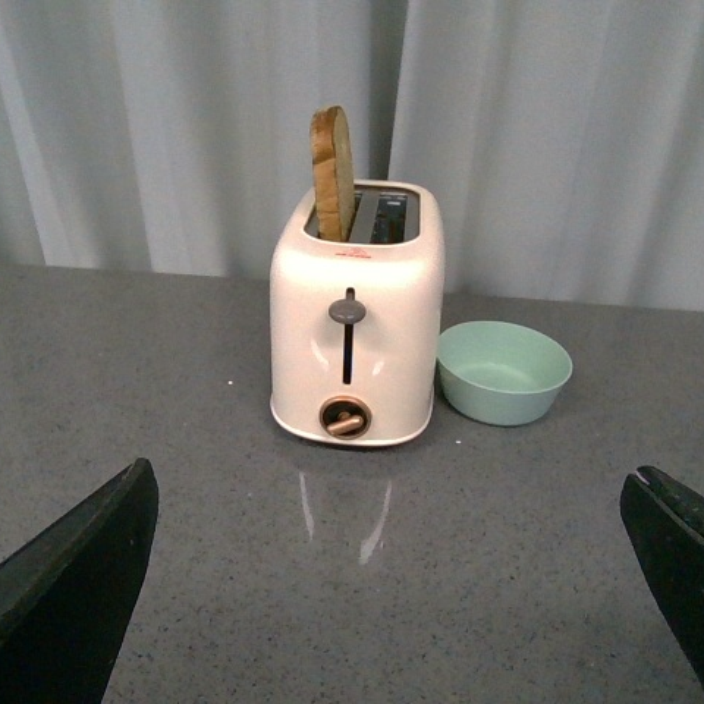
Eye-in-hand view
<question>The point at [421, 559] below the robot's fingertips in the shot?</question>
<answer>yes</answer>
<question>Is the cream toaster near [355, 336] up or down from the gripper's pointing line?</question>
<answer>down</answer>
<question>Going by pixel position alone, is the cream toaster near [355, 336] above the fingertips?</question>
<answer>yes</answer>
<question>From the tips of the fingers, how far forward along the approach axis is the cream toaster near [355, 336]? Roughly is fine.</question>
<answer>28cm</answer>
